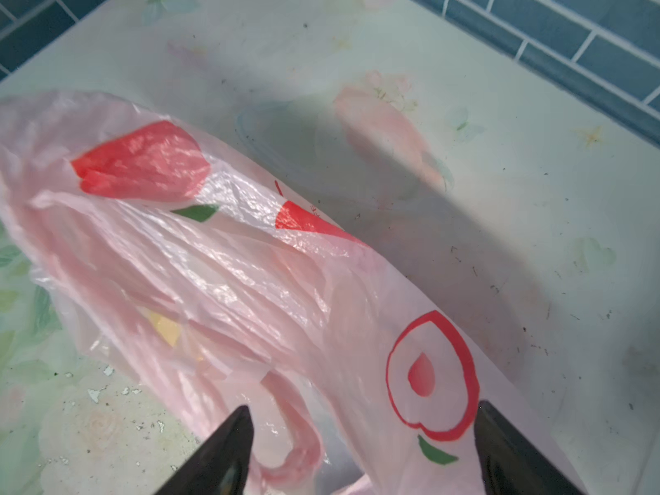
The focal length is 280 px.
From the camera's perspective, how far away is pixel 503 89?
0.335 metres

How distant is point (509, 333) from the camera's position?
0.255 metres

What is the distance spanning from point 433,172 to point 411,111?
0.083m

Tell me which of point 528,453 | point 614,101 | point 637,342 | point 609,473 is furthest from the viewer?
point 614,101

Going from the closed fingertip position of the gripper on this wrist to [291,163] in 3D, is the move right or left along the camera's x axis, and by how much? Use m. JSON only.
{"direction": "left", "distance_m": 0.052}

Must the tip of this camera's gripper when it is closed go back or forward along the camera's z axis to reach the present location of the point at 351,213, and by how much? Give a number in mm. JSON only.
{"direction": "forward", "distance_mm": 223}

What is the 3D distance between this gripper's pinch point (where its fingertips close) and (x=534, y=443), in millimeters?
144

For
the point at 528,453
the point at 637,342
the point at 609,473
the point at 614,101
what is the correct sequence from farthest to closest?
the point at 614,101
the point at 637,342
the point at 609,473
the point at 528,453

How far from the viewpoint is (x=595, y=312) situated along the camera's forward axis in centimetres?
24.9

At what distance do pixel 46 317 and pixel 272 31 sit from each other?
1.387 ft

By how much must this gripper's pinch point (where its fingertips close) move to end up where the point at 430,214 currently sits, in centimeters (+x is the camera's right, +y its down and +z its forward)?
(10.4, -8.8, 21.0)

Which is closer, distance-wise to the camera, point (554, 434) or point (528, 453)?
point (528, 453)

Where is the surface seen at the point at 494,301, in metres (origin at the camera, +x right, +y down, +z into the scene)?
(0.167, 0.052, 0.265)

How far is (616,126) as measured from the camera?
0.986 feet

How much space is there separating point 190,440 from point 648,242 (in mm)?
496

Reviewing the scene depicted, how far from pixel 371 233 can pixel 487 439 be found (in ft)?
0.780

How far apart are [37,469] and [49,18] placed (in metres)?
0.567

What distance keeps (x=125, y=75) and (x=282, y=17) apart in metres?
0.225

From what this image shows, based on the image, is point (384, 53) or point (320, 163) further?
point (384, 53)

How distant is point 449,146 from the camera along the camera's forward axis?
1.058 feet

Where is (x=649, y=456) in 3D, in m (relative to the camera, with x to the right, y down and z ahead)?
(0.282, 0.172, 0.210)

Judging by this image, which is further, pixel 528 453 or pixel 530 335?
pixel 530 335

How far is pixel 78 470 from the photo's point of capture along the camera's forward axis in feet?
0.907

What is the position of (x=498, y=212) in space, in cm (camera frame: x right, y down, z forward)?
(18.6, -3.6, 29.2)

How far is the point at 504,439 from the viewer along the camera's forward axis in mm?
68

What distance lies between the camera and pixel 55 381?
0.304 m

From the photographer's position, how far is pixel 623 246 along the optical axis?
26.3 centimetres
